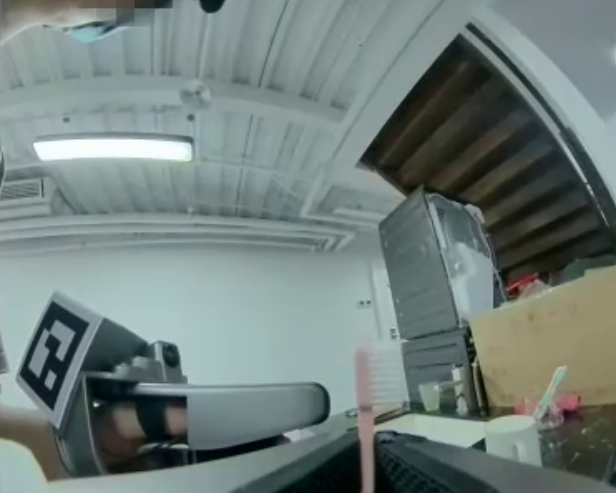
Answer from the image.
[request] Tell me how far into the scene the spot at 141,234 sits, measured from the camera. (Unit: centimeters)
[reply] 264.7
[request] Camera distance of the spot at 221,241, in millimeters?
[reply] 2809
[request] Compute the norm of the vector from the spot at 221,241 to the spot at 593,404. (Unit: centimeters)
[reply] 303.8
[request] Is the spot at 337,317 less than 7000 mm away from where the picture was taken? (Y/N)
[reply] Y
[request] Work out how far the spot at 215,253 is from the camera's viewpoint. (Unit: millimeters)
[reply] 2845
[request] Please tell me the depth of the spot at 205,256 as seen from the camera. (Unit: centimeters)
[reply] 280.0
